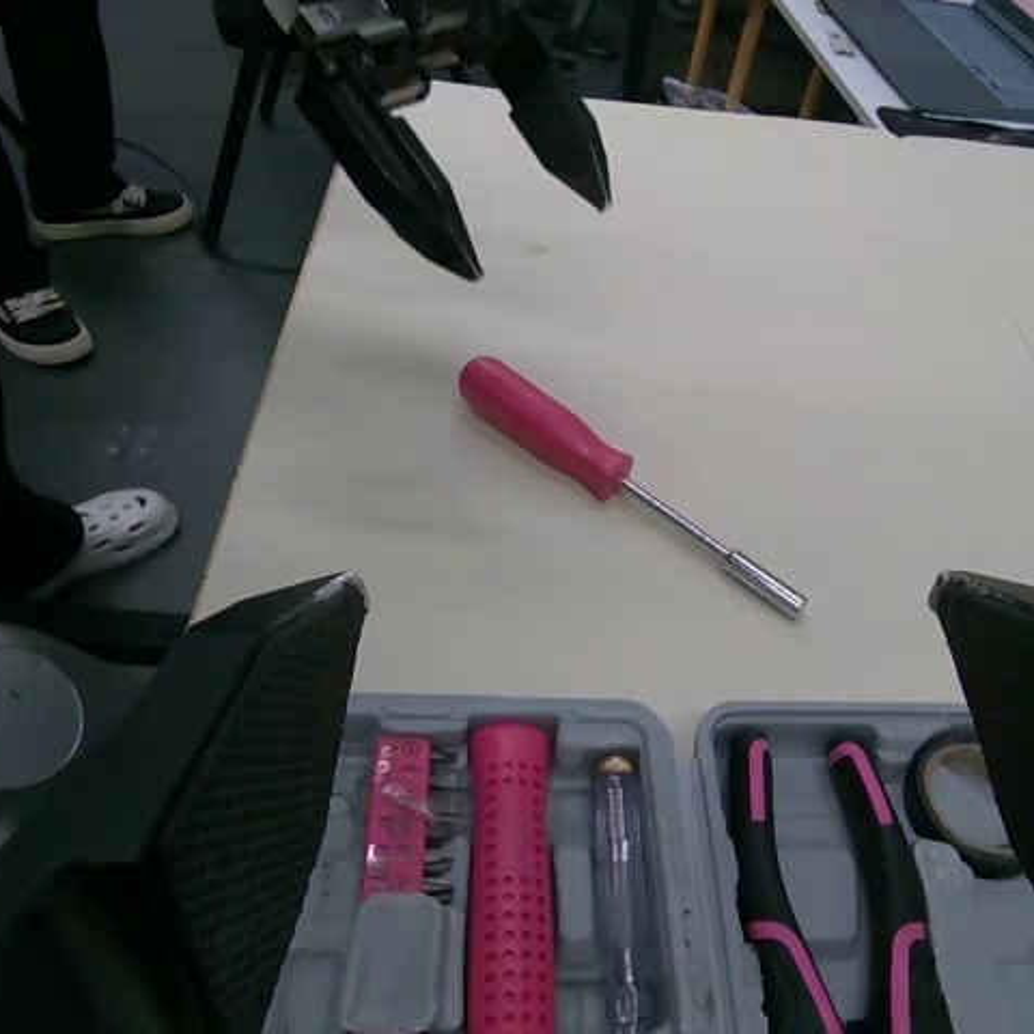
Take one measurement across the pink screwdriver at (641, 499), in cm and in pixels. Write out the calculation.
Actual size ~ 17.1 cm
Edges: (464, 370), (799, 613)
Size in the image = sqrt((799 - 464)**2 + (613 - 370)**2) = 414 px
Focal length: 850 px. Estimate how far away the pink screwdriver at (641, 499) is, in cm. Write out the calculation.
Distance = focal length * actual size / size in the image = 850 * 17.1 / 414 = 35.1 cm
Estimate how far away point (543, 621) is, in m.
0.305
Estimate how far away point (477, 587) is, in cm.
31.2
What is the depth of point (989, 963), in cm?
23.0
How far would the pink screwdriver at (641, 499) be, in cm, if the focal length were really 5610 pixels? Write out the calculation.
Distance = focal length * actual size / size in the image = 5610 * 17.1 / 414 = 231.7 cm
